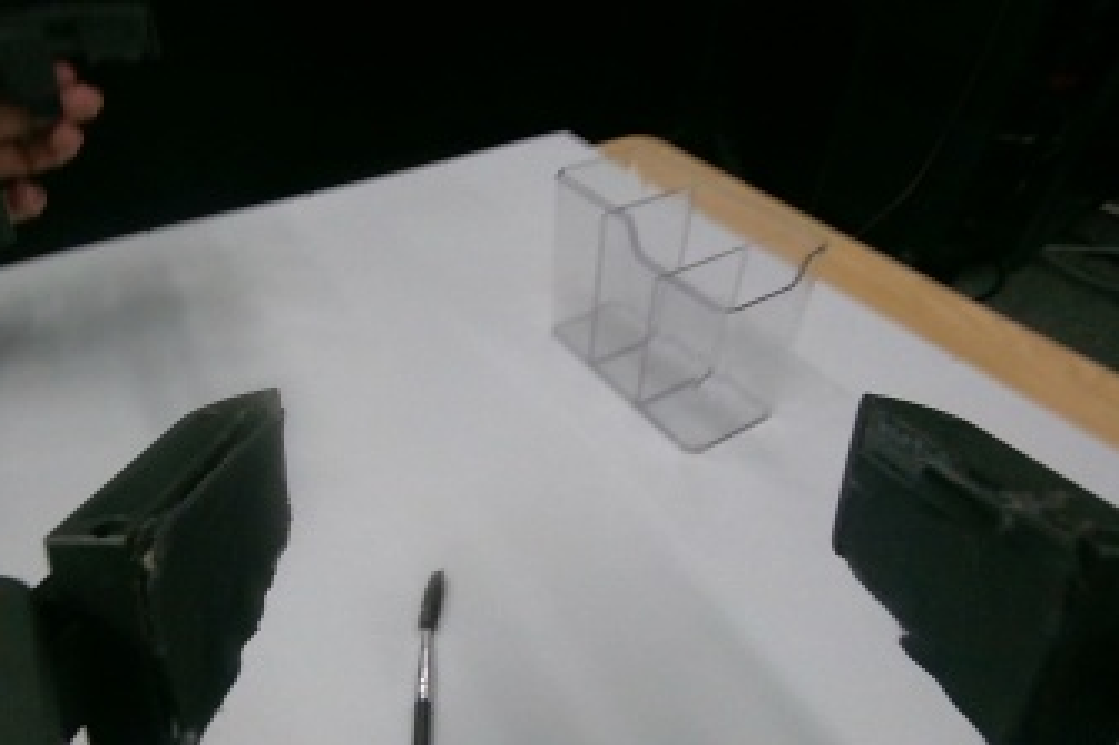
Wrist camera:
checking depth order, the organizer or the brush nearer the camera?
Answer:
the brush
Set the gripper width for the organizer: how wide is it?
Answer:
12.8cm
